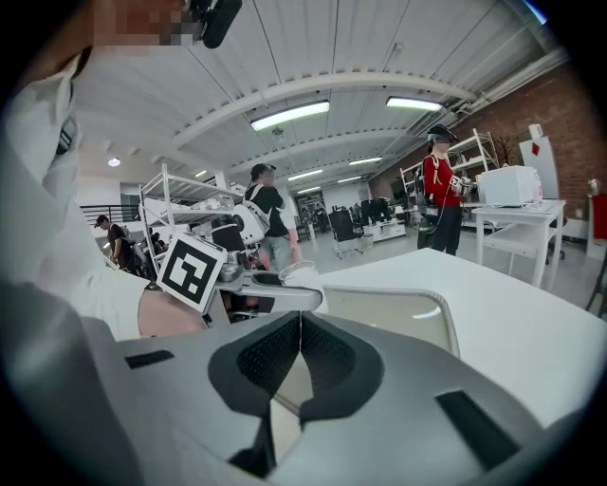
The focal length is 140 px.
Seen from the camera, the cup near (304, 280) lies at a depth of 20 centimetres.
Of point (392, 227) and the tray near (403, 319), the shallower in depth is the tray near (403, 319).
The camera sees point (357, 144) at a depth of 372 centimetres.
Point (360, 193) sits 466 centimetres from the camera.
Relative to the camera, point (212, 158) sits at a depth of 276 centimetres.
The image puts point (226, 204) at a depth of 242 centimetres.
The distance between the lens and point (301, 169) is 439 centimetres.
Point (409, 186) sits 411 centimetres from the camera.
